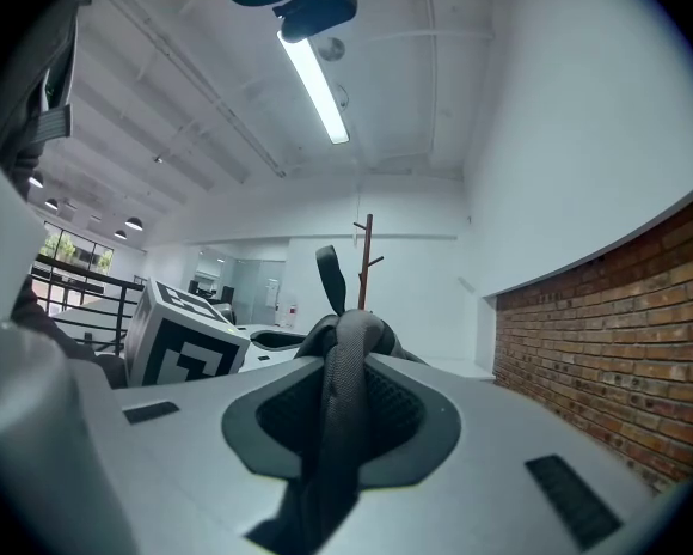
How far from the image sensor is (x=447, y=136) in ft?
5.257

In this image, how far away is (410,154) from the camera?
6.939ft

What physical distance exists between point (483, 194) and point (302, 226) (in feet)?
7.764

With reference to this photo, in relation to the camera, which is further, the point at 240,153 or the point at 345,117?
the point at 240,153

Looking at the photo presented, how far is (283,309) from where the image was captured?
2.179 metres

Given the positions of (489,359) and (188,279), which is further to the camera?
(188,279)

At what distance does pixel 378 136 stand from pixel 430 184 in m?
0.950

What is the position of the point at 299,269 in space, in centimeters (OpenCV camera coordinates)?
(-66.5, -10.7, 250.8)

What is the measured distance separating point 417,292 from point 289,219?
85.35 inches

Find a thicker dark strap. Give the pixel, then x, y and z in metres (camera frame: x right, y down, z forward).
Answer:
(342, 376), at (-0.002, 0.053, 0.091)

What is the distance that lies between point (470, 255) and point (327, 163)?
8.166ft

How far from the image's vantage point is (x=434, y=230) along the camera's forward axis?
2.059 metres

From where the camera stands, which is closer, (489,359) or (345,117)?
(489,359)

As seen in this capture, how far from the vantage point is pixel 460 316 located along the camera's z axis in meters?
1.796

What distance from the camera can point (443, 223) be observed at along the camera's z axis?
203.5 cm

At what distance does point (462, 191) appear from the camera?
2015 mm

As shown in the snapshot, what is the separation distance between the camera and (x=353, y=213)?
2424 mm

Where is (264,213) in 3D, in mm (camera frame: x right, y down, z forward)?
(-1450, -1118, 2935)
